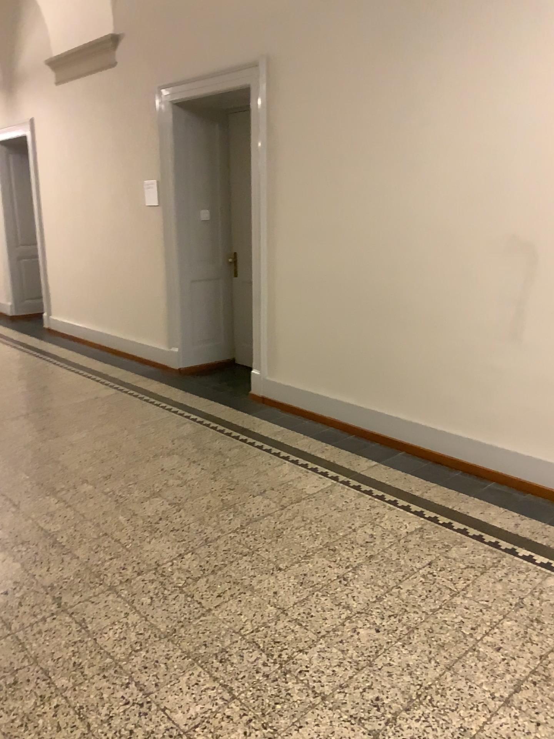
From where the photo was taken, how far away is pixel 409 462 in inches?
147

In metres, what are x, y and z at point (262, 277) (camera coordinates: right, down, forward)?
(-0.10, -0.64, 4.65)

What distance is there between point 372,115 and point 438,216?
2.58 ft

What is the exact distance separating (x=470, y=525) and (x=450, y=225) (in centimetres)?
165

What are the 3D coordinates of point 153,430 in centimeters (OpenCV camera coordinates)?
(-86, 48, 427)

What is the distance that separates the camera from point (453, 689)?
1982 millimetres

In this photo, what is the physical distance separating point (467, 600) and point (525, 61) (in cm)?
255

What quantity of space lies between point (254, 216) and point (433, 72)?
1.68 metres

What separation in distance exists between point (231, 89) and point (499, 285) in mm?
2691

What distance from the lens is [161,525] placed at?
3008mm

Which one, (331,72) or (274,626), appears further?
(331,72)

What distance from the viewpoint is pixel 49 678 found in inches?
79.8

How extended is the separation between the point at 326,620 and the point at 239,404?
2593 mm

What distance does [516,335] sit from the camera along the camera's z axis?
3.30 m

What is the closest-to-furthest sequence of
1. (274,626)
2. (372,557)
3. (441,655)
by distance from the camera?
(441,655), (274,626), (372,557)

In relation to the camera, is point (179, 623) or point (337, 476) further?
point (337, 476)

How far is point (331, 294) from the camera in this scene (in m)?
4.22

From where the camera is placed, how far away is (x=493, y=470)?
3.47m

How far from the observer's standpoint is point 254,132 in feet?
14.7

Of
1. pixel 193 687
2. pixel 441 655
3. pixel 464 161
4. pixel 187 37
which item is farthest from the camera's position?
pixel 187 37

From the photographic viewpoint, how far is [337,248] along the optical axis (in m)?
4.11

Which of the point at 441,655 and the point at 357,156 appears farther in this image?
the point at 357,156

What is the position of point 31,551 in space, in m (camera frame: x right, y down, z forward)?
(-1.11, 0.86, 2.77)
